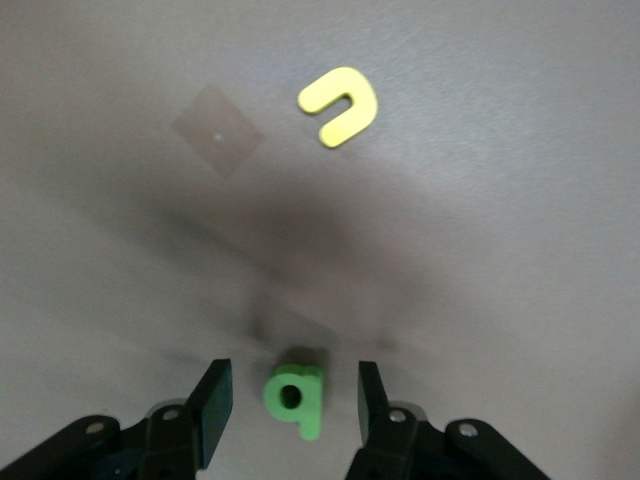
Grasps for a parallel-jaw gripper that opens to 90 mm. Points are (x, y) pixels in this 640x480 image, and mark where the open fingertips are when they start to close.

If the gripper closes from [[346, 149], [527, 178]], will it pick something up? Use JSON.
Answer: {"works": false, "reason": "finger_hits_object"}

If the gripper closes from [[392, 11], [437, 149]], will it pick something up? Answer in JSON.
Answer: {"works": false, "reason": "misses"}

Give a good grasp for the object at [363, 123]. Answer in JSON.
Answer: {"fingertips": [[288, 139], [396, 73]]}

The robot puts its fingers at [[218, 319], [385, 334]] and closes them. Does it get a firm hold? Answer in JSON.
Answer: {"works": false, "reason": "misses"}

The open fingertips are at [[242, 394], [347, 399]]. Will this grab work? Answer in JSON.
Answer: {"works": true}

